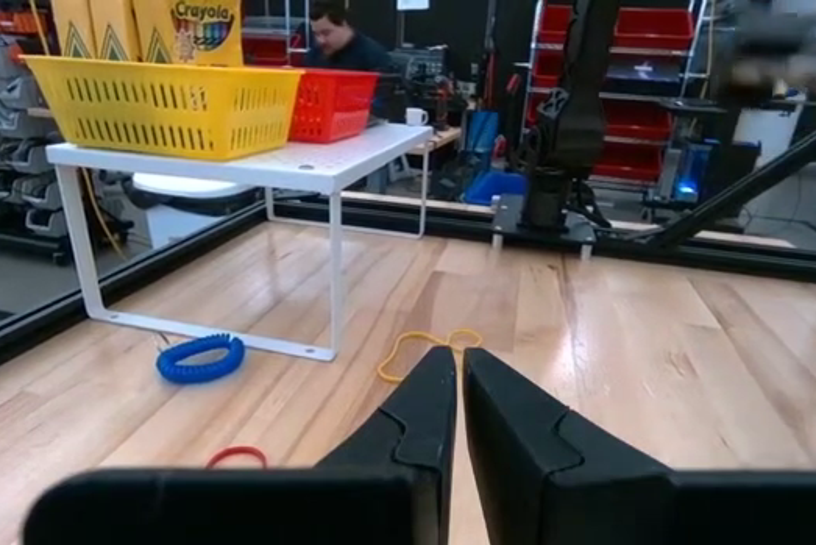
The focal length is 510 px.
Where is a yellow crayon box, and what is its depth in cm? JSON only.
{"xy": [189, 28], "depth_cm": 33.0}
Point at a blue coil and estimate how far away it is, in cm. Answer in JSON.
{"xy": [180, 374], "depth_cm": 33.3}
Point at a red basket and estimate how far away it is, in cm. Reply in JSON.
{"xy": [336, 91], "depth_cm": 41.2}
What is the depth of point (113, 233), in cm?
264.0
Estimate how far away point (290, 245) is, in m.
0.593
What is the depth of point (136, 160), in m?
0.333
